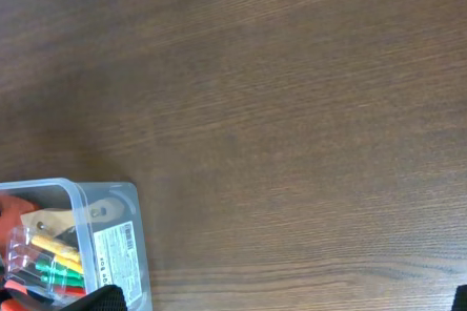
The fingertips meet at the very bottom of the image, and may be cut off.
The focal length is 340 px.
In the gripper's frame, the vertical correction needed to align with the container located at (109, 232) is 11cm down.
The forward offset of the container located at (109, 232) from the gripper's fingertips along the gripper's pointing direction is 19cm.
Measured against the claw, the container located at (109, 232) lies left.
